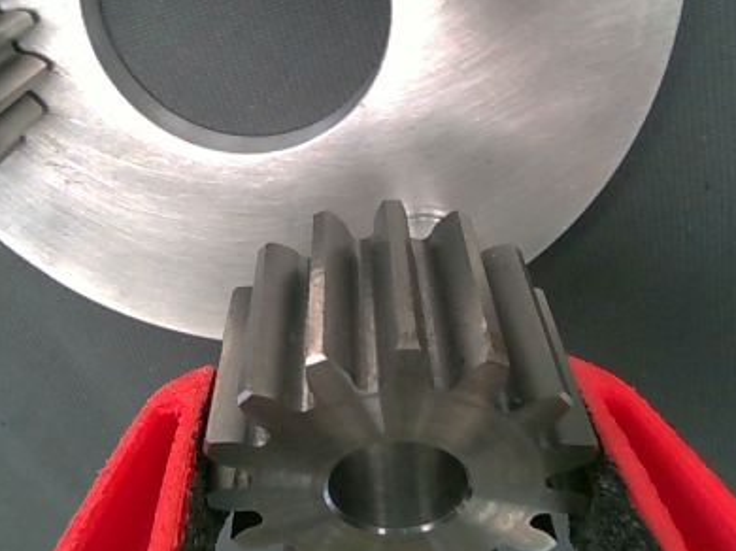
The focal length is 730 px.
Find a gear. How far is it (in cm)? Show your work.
Pixel: (399, 427)
Endpoints: (220, 367), (593, 437)
Size in pixels = sqrt((593 - 220)**2 + (437 - 367)**2) = 380 px
Real size ~ 4.2 cm
Distance = focal length * real size / size in pixels = 730 * 4.2 / 380 = 8.1 cm
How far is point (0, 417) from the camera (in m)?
0.174
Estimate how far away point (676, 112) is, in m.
0.121
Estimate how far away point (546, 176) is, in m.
0.122
